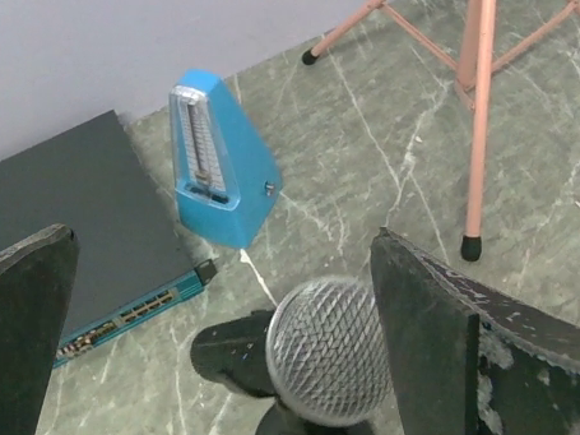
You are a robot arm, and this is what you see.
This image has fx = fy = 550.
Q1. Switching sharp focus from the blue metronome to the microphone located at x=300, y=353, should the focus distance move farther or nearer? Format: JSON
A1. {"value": "nearer"}

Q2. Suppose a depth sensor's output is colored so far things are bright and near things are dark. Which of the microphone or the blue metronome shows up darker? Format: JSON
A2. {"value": "the microphone"}

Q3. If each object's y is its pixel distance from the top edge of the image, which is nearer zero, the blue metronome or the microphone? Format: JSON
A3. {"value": "the blue metronome"}

